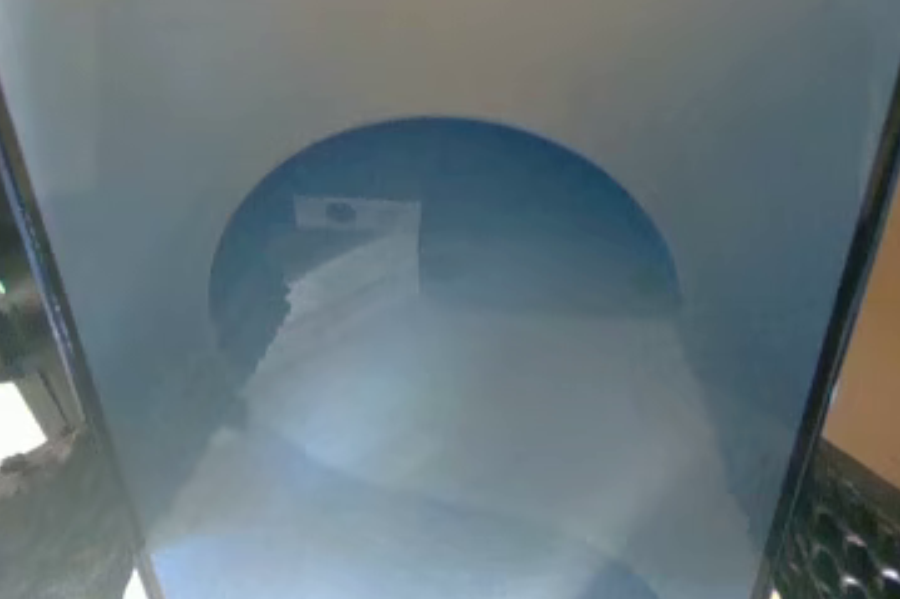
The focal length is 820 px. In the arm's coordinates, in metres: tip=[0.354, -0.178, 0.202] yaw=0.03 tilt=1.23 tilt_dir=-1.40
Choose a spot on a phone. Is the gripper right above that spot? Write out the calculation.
Phone: pixel (452, 11)
Going straight down, the gripper lands at: (459, 472)
Offset right in the image ≈ 0.018 m
Offset up in the image ≈ 0.027 m
Image right, in the arm's axes = (cos(yaw), sin(yaw)) = (cos(0.03), sin(0.03)) = (1.000, 0.030)
Image up, in the arm's axes = (-sin(yaw), cos(yaw)) = (-0.030, 1.000)
Move = offset right * image right + offset up * image up = 0.018 * (1.000, 0.030) + 0.027 * (-0.030, 1.000) = (0.017, 0.028) m
New position = tip + move = (0.354, -0.178) + (0.017, 0.028) = (0.371, -0.150) m
Distance to move = sqrt(0.017^2 + 0.028^2) = 0.033 m
Lined up (within 0.02 m)? 0.033 >= 0.02, so no
